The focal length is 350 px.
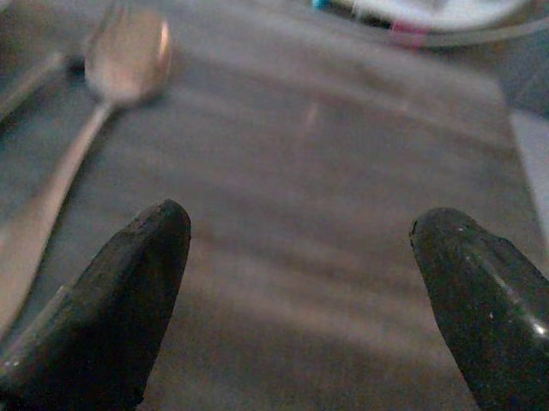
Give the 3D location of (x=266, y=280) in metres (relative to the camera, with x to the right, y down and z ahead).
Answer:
(-0.002, 0.026, 0.108)

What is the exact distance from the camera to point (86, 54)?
16.4cm

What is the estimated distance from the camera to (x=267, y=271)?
0.359ft

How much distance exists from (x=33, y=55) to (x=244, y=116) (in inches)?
3.88

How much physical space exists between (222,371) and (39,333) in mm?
50

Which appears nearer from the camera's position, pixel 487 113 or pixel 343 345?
pixel 343 345

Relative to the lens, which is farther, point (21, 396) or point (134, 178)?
point (134, 178)

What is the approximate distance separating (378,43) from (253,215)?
0.659 ft

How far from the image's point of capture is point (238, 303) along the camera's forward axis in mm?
102

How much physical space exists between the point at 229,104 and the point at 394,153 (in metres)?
0.08

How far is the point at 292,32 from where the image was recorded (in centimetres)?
23.6

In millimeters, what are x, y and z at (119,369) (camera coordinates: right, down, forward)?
(-27, 31, 62)

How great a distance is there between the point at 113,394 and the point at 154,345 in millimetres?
14

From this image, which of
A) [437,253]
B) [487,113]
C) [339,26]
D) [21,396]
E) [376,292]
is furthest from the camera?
[339,26]

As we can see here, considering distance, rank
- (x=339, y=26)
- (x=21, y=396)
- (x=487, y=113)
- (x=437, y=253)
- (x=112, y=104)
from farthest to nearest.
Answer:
(x=339, y=26), (x=487, y=113), (x=112, y=104), (x=437, y=253), (x=21, y=396)

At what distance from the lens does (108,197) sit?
113 mm

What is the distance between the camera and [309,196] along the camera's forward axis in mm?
130

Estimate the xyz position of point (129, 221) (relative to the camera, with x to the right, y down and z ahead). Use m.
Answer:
(-0.045, 0.007, 0.109)

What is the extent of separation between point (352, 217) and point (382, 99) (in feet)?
0.32

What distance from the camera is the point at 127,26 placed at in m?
0.19

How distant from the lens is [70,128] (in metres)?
0.13

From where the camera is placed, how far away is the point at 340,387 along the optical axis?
0.09 meters

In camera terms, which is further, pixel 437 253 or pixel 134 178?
pixel 134 178
